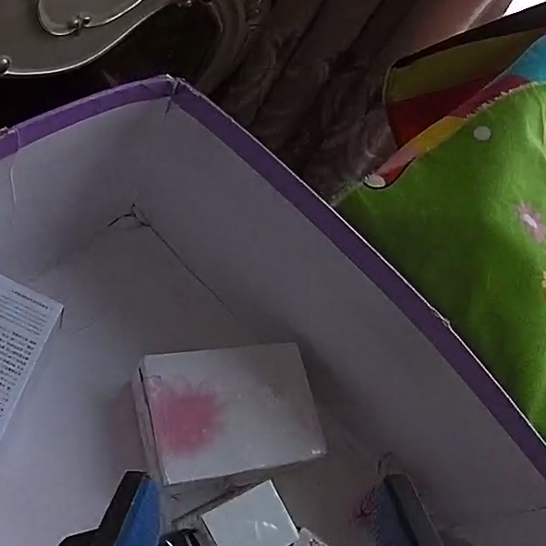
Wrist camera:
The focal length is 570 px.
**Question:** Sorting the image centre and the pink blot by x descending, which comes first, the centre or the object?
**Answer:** The centre.

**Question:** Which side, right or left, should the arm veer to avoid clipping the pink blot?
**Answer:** Right.

